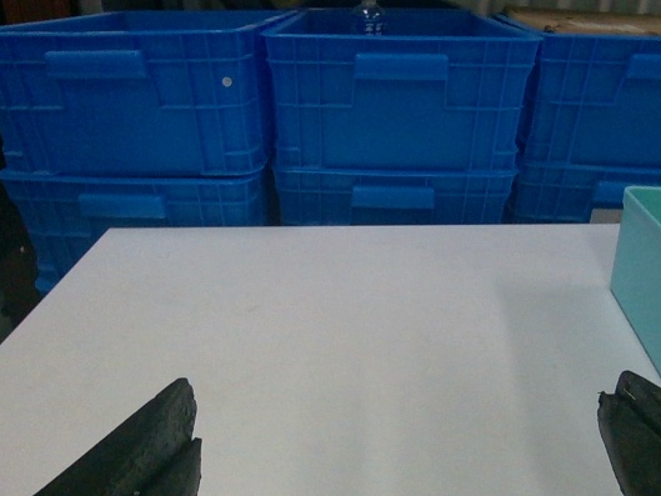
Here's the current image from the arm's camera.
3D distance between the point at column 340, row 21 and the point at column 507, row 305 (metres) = 0.639
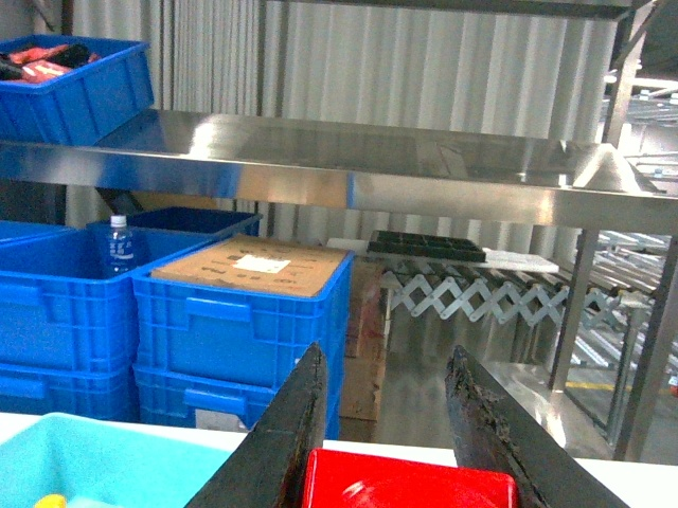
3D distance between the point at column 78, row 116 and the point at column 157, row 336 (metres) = 0.583
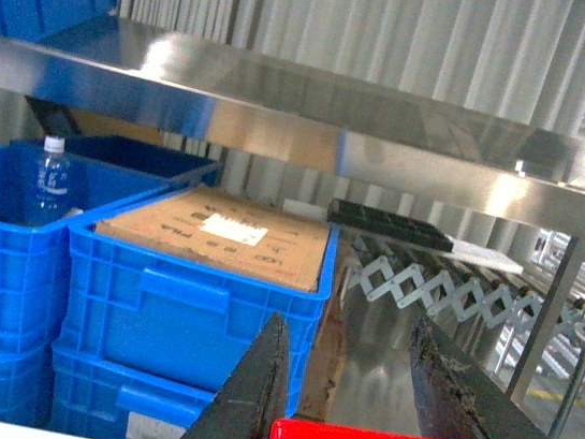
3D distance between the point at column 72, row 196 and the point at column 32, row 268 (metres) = 0.380
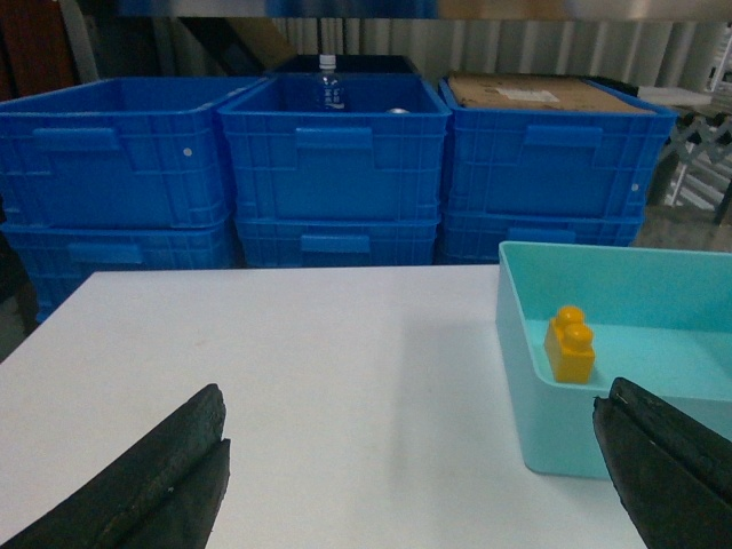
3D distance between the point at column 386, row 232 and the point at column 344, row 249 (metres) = 0.068
